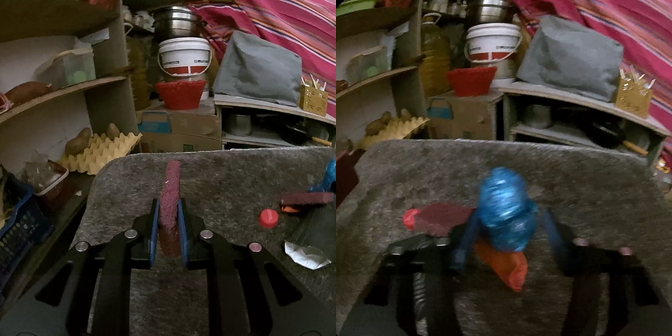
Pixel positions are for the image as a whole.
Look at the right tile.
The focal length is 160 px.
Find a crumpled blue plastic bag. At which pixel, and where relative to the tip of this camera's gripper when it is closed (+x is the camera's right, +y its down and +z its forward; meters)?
(504, 207), offset (-0.007, -0.014, -0.031)

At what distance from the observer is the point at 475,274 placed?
0.14 meters

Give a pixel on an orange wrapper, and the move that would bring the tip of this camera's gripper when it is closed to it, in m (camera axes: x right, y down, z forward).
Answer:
(508,268), offset (-0.004, 0.055, -0.004)

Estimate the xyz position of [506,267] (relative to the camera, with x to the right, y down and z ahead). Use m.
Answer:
(0.002, 0.091, 0.125)

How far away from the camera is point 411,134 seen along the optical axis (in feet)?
1.87

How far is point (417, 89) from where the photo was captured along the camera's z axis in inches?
22.33

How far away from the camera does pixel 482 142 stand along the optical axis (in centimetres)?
30.8

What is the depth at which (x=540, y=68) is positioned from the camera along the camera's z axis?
25.76 inches

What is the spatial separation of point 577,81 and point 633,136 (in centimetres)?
37.2

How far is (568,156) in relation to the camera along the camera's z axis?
286 mm

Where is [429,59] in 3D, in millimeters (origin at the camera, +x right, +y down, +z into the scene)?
(-361, -516, 571)

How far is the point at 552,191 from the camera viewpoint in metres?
0.23

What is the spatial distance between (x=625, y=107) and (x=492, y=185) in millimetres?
656

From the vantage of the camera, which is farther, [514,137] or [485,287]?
[514,137]

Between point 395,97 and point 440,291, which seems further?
point 395,97

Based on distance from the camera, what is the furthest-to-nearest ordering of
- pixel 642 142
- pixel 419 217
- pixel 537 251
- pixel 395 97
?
pixel 395 97, pixel 642 142, pixel 537 251, pixel 419 217

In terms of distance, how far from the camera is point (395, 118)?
2.240 feet

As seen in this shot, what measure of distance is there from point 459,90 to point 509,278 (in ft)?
2.24

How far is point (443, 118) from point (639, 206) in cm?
72.7
